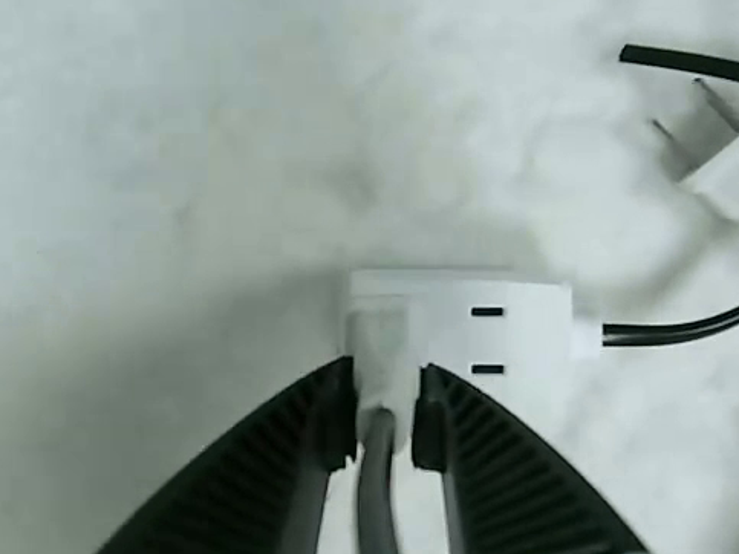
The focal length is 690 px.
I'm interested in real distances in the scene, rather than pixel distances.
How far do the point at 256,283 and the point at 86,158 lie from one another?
0.049 m

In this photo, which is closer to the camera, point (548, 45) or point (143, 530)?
point (143, 530)

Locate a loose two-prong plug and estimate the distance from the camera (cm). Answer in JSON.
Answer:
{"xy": [733, 166], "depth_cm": 15.7}

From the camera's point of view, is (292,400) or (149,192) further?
(149,192)

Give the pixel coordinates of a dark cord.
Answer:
(377, 501)

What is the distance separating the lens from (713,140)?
0.530 ft

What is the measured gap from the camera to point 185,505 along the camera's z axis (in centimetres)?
9.3

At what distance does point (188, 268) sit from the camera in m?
0.163

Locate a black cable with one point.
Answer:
(696,328)

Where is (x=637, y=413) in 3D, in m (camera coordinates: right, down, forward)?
(0.063, 0.032, 0.162)

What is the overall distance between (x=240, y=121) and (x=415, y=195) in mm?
44

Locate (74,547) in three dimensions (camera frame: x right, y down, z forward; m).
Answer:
(-0.068, 0.062, 0.163)

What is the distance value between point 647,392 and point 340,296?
0.076 meters

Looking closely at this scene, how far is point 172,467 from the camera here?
0.535ft

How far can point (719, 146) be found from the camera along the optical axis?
161 millimetres

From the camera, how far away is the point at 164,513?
92 millimetres

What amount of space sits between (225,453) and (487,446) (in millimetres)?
39

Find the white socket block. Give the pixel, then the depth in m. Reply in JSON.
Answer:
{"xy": [496, 303], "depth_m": 0.153}

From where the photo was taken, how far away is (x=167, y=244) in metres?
0.163

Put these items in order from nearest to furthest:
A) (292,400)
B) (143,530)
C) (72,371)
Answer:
(143,530), (292,400), (72,371)

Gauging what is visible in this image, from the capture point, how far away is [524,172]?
6.43 inches

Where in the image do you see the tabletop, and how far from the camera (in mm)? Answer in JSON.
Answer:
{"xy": [115, 143], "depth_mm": 164}
